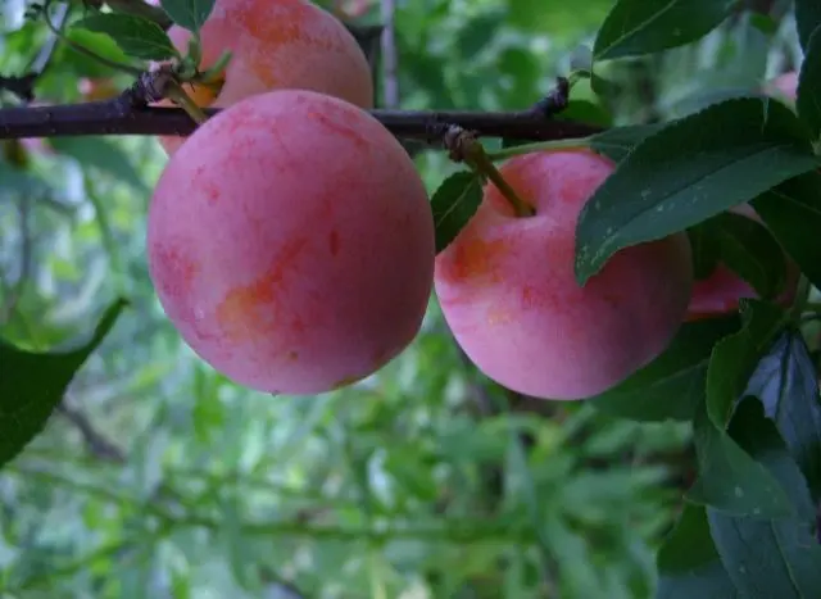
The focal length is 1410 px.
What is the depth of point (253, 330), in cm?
23.0
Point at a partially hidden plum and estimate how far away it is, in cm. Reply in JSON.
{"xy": [291, 244], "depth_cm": 22.5}
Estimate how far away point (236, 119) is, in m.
0.233
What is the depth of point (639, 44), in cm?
27.6
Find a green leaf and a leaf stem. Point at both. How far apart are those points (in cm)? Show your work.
Green leaf: at (692, 177), depth ≈ 23.9 cm
Leaf stem: at (540, 148), depth ≈ 26.6 cm
Difference in the image plane ≈ 2.4 cm
Depth difference = 26.6 - 23.9 = 2.7 cm
Total distance = √(difference in the image plane² + depth difference²) = √(2.4² + 2.7²) = 3.6 cm
